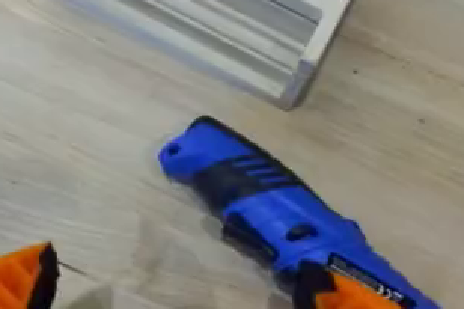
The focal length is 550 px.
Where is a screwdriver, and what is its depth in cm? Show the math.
Location: (290, 214)
Opposite edges: (273, 273), (329, 208)
Size in pixels = √((329 - 273)² + (273 - 208)²) = 86 px
Real size ≈ 4.7 cm
Depth = focal length × real size / size in pixels = 550 × 4.7 / 86 = 30.1 cm
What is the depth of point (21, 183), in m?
0.329
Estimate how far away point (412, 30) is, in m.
0.377
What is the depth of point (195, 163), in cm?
30.8
